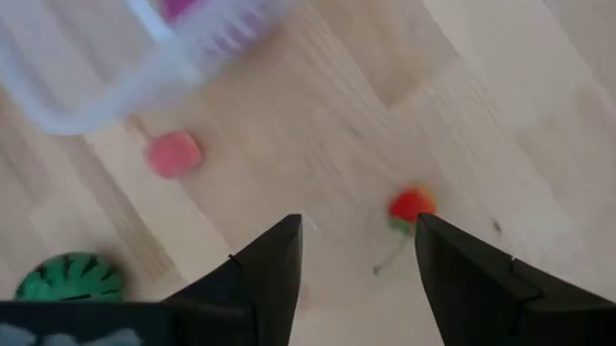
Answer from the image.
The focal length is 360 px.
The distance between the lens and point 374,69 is 20.0 centimeters.
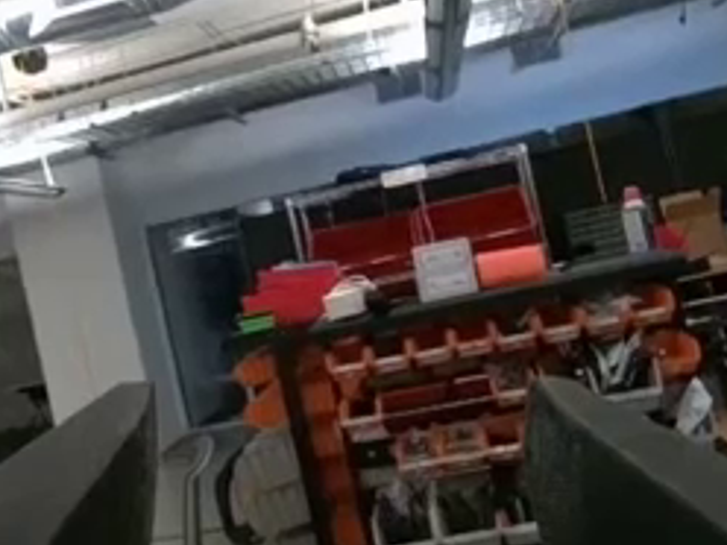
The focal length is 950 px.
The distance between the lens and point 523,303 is 240.9 centimeters.
